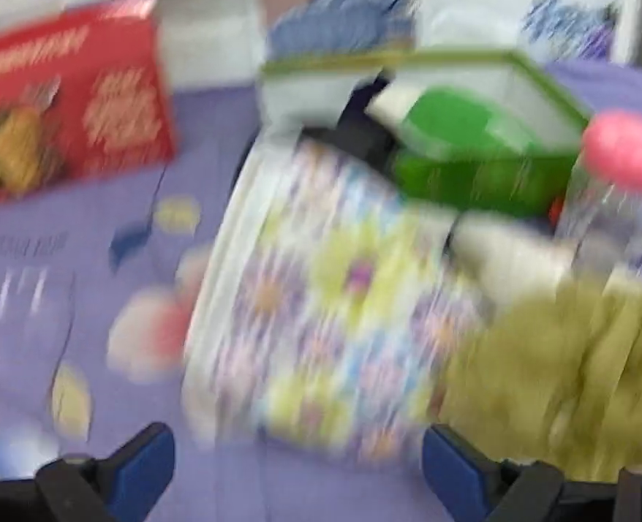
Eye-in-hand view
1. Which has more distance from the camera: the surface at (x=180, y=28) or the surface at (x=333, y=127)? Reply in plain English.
The surface at (x=180, y=28) lies farther out.
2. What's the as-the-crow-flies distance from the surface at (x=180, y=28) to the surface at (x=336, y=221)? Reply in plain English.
42.6 cm or so.
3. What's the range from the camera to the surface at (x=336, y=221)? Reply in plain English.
Roughly 22.2 cm.
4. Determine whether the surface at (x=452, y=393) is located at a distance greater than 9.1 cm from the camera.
yep
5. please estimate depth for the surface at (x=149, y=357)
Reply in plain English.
It's 31.7 cm away.
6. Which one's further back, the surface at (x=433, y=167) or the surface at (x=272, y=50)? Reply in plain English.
My answer is the surface at (x=272, y=50).
